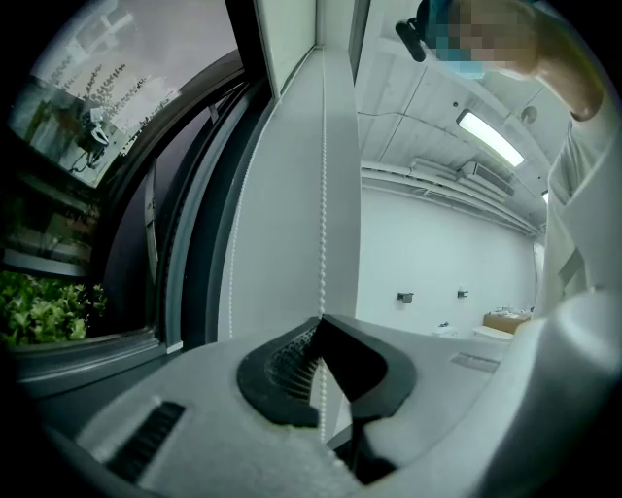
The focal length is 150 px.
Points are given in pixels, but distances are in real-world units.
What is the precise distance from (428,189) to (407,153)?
0.55 m

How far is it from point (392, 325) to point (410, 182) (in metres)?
1.79

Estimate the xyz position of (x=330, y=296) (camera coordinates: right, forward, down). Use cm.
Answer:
(2.6, 21.5, 7.2)

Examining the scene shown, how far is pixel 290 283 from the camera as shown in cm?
22.3

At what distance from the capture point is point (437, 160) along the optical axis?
1.43 metres

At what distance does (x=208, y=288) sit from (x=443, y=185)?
2461mm

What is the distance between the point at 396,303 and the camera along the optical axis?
159.7 cm

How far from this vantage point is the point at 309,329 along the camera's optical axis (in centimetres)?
9.3

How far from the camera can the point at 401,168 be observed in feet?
4.62

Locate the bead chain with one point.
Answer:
(323, 194)

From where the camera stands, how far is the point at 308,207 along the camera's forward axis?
24.5cm

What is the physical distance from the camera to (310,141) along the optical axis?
27.5cm

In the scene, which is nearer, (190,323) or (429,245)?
(190,323)

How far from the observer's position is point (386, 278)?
165.9cm

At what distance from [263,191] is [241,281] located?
0.17m

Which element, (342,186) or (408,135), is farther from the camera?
(408,135)

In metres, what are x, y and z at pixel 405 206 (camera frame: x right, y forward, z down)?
(1.299, 1.835, -0.593)

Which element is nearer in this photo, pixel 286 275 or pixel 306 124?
pixel 286 275
